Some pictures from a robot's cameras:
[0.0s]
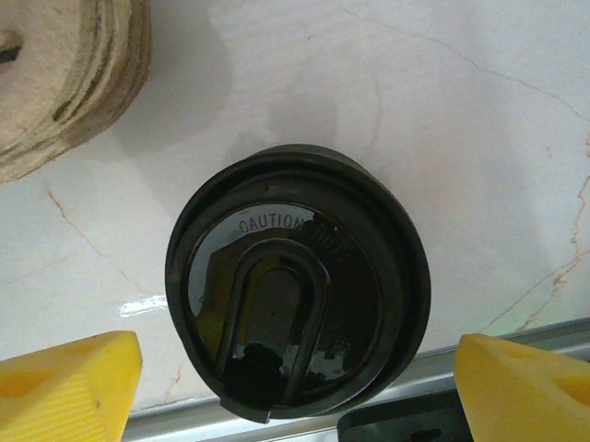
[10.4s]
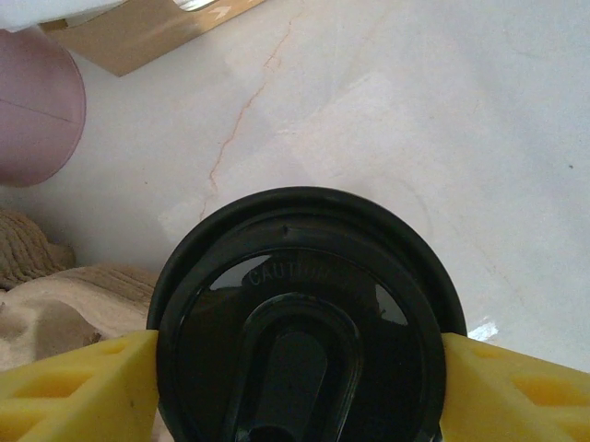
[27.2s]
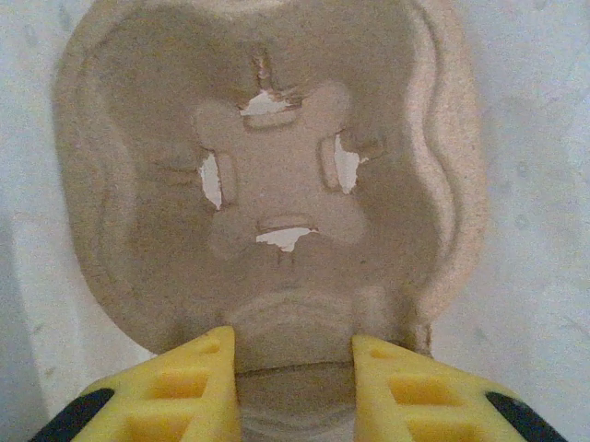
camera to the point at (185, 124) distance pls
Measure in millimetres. Approx. 119 millimetres
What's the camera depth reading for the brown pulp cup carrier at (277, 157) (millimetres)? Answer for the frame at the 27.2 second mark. Approx. 127 millimetres
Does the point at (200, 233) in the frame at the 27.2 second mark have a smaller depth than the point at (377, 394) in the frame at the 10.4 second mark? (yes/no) No
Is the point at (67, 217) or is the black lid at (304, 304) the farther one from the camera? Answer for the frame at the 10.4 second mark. The point at (67, 217)
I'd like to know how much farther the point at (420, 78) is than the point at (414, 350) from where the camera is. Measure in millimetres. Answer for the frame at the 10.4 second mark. Approx. 118 millimetres
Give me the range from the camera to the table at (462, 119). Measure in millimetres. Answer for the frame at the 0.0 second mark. Approx. 151 millimetres
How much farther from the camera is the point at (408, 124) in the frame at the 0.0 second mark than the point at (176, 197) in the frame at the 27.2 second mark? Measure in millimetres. 40 millimetres
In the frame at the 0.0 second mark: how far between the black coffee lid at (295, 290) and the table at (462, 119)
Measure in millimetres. Approx. 104 millimetres
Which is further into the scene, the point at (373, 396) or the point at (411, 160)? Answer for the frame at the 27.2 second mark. The point at (411, 160)
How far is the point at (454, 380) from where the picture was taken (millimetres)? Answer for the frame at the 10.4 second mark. Approx. 79 millimetres
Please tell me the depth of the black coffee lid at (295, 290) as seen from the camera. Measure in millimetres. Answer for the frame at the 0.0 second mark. Approx. 107 millimetres
